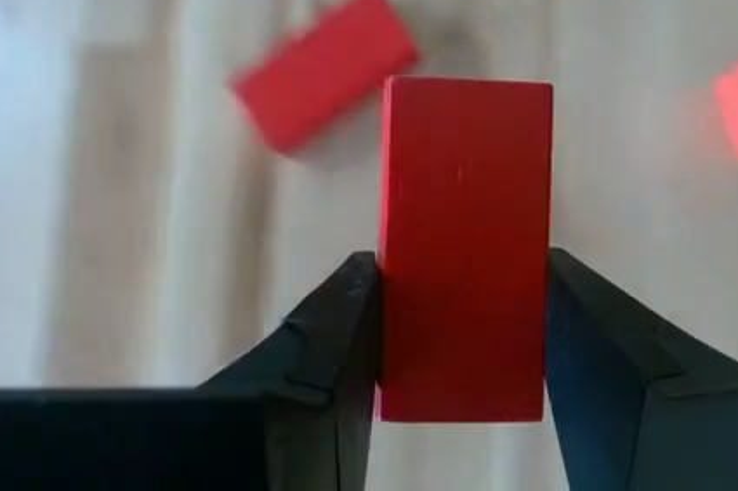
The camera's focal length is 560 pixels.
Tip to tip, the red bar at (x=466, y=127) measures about 5.8 centimeters.
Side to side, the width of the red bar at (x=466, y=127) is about 2.8 centimeters.
